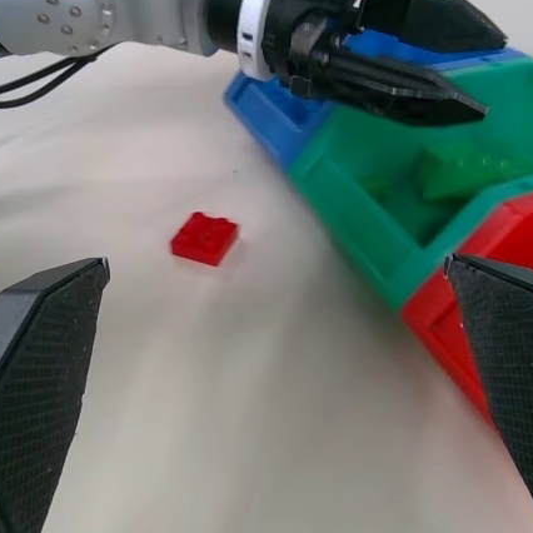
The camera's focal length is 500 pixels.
<question>What's the small red block near 207,238's width?</question>
<answer>about 34 mm</answer>
